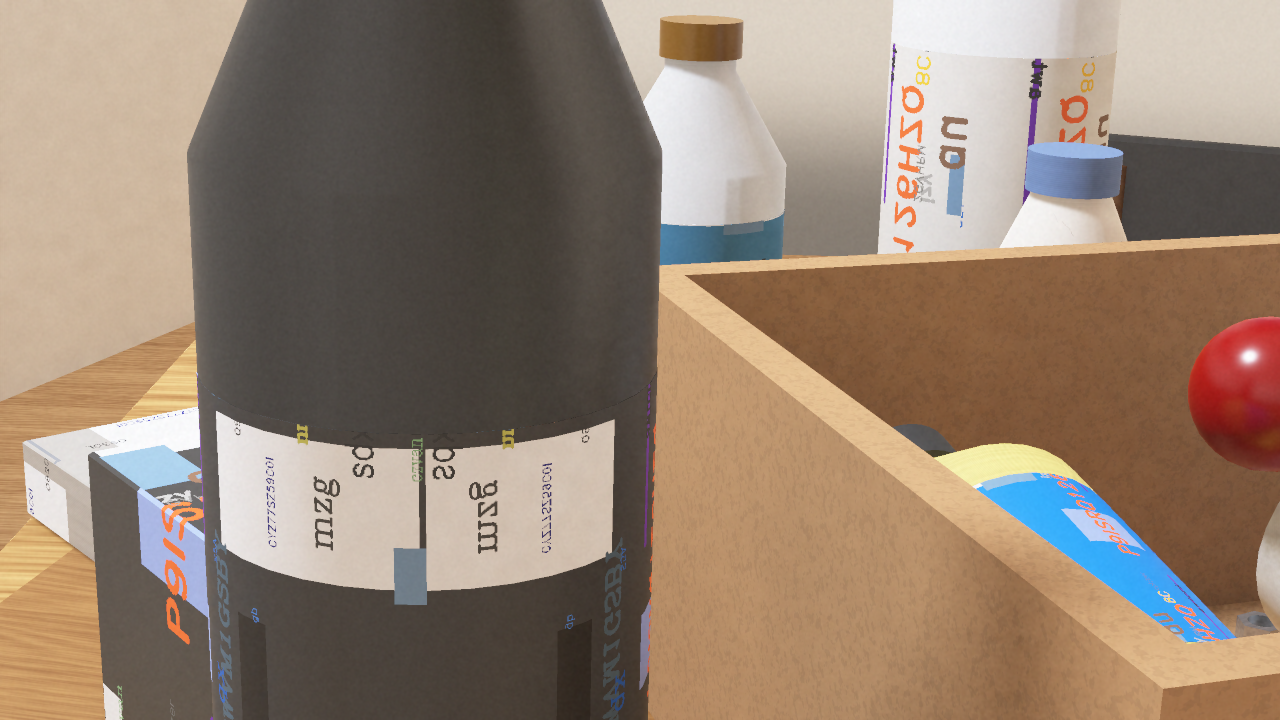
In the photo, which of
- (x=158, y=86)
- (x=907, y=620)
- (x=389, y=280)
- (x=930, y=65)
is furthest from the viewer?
(x=158, y=86)

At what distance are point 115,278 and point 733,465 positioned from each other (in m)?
3.751

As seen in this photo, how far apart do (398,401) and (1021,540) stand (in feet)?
0.374

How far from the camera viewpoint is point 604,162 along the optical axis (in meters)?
0.273

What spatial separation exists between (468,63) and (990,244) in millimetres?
469

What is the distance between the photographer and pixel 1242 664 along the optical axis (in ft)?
0.884

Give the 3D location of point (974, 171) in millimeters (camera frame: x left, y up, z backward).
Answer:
(-128, 72, -698)

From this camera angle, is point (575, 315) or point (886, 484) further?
point (886, 484)

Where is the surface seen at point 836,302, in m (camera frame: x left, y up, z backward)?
(-0.055, 0.016, -0.507)

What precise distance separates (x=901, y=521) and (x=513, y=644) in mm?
91

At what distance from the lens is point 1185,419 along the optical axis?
55.4cm

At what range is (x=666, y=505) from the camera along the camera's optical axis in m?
0.479

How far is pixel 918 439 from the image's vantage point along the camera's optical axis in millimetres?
454

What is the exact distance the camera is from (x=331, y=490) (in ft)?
0.897

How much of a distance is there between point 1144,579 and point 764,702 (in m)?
0.093

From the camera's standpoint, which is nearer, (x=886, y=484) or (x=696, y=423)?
(x=886, y=484)

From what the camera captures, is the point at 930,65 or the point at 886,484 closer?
the point at 886,484

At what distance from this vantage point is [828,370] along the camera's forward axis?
51.2 cm

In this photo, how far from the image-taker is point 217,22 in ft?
13.862

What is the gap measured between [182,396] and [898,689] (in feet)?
1.598

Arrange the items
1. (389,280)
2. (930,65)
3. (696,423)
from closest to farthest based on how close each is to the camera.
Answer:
(389,280) < (696,423) < (930,65)

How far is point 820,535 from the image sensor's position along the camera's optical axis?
0.380 m

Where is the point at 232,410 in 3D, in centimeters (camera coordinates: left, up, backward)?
(6.3, -0.8, -28.0)
